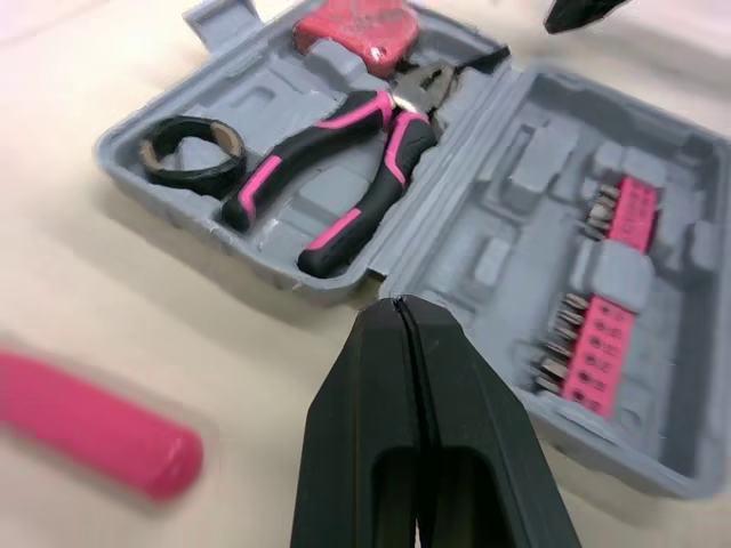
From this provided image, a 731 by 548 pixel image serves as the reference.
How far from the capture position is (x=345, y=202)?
0.195 meters

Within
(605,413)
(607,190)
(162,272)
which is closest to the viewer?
(605,413)

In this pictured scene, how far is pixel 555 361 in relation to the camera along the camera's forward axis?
163 millimetres

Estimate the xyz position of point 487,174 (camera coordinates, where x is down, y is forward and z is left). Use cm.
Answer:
(-4.5, 20.3, -5.7)

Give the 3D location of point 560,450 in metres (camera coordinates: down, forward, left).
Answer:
(0.060, 0.150, -0.067)

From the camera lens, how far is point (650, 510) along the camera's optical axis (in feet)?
0.478

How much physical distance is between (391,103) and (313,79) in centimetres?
5.0

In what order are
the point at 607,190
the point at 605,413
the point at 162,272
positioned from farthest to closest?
the point at 607,190
the point at 162,272
the point at 605,413

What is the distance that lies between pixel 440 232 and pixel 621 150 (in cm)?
12.4

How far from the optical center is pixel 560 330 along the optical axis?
6.64 inches

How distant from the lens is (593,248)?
0.613 feet

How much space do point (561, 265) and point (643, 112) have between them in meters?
0.111

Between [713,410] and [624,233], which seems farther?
[624,233]

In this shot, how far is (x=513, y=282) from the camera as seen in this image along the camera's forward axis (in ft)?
0.621

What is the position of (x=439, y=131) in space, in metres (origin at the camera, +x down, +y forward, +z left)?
(-0.068, 0.215, -0.037)

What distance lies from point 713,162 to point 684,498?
0.581ft

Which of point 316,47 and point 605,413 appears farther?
point 316,47

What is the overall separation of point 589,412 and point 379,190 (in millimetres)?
112

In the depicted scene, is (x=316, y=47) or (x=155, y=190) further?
(x=316, y=47)

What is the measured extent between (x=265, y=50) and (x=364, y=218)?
0.393 ft

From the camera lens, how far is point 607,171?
21.8 centimetres

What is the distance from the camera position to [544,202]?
0.215 meters

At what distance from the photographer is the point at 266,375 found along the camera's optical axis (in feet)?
0.532
